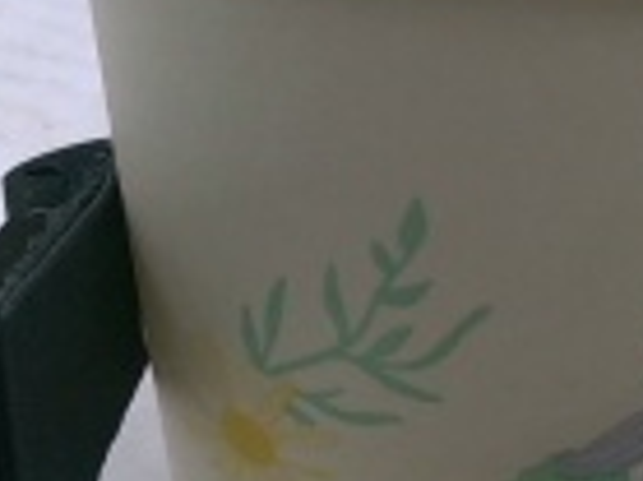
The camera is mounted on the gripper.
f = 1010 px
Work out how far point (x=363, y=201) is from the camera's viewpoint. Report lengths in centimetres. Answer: The range from the camera to point (x=363, y=201) is 6.5 cm.
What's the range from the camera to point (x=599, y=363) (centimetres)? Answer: In camera coordinates, point (x=599, y=363) has a depth of 7.1 cm.
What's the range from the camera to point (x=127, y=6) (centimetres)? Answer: The estimated depth of point (x=127, y=6) from the camera is 6.9 cm.
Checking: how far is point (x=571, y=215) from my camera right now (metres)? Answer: The z-distance from the camera to point (x=571, y=215) is 0.063 m.
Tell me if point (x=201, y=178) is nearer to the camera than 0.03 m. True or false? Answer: false
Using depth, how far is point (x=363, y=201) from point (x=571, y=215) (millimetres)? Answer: The real-world distance between point (x=363, y=201) and point (x=571, y=215) is approximately 13 mm.
